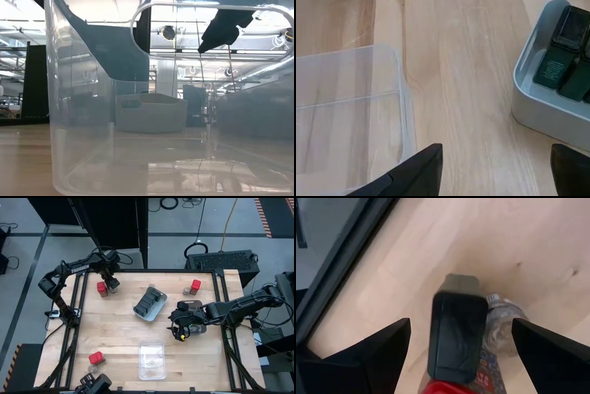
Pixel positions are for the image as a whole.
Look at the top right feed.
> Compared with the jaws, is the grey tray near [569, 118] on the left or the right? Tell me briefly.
The lateral correction needed for the grey tray near [569, 118] is to the right.
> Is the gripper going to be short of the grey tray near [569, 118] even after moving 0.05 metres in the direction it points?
yep
